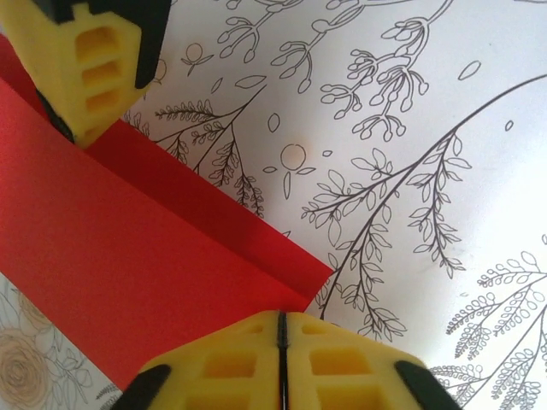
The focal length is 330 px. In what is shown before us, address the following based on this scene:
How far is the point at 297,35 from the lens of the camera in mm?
112

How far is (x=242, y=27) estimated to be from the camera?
0.117m

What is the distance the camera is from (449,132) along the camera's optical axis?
0.100m

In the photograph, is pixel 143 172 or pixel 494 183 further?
pixel 143 172

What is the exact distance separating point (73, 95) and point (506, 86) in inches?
4.65

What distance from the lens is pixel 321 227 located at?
11.4 centimetres

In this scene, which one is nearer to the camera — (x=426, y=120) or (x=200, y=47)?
(x=426, y=120)

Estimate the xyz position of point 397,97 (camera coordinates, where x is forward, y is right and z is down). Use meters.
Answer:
(0.104, 0.038, -0.034)

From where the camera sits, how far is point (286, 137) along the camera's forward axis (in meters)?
0.115

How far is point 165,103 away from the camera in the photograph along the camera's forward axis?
129 millimetres

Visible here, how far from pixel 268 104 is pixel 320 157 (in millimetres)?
26

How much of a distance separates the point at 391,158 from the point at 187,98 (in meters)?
0.077

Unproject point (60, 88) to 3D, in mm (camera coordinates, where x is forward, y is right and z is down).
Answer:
(81, -53, -29)

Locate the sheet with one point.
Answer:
(129, 257)

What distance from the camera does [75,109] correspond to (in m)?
0.089

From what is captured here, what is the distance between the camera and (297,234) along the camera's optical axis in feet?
0.383

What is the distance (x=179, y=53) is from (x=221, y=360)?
0.358 feet
